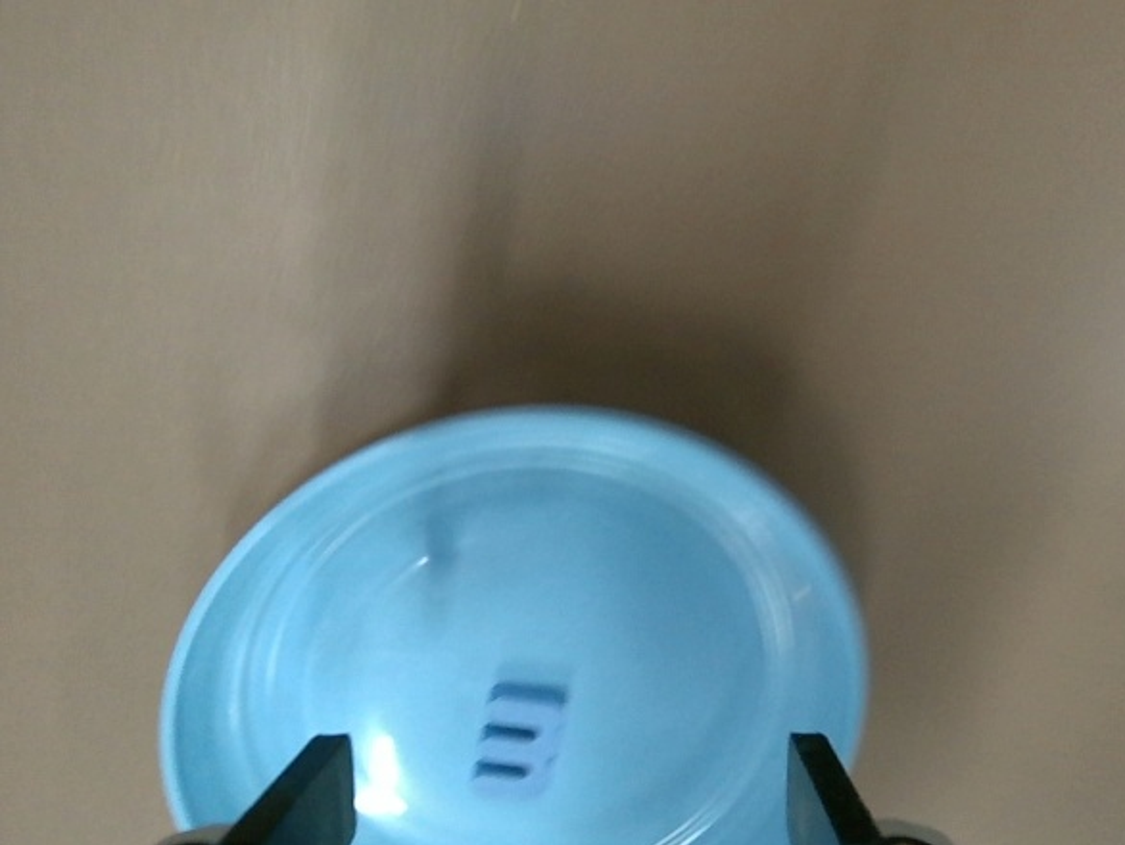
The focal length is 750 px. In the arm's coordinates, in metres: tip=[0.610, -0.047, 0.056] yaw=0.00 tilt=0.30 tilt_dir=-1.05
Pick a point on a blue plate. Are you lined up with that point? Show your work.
Blue plate: pixel (634, 559)
Where the gripper would land: (553, 612)
Gap right in the picture ≈ 0.024 m
Gap up in the picture ≈ 0.015 m
Picture right, in the arm's axes = (cos(yaw), sin(yaw)) = (cos(0.00), sin(0.00)) = (1.000, 0.000)
Picture up, in the arm's axes = (-sin(yaw), cos(yaw)) = (0.000, 1.000)
Move = gap right × picture right + gap up × picture up = 0.024 × (1.000, 0.000) + 0.015 × (0.000, 1.000) = (0.024, 0.015) m
Goal = tip + move = (0.610, -0.047) + (0.024, 0.015) = (0.634, -0.032) m
Length of the move = √(0.024² + 0.015²) = 0.028 m
Lined up (within 0.02 m)? 0.028 ≥ 0.02, so no
